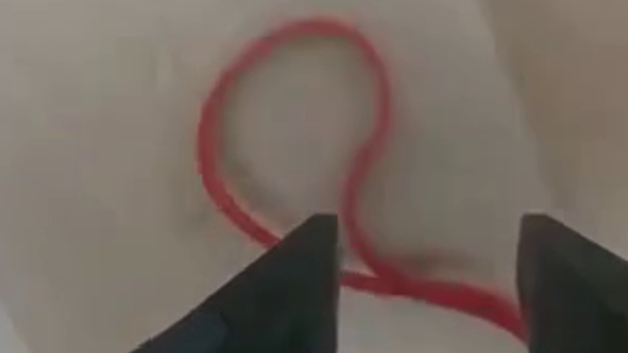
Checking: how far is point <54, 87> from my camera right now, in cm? Looks like 11.0 centimetres.
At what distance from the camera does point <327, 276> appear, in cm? Maybe 10.8 centimetres.
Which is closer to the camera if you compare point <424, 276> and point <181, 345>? That's point <181, 345>.
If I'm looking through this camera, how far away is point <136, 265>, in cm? 11.9 centimetres from the camera.
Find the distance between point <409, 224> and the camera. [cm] It's roughly 11.6 centimetres from the lens.
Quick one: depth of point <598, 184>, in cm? 11.3 centimetres or so.
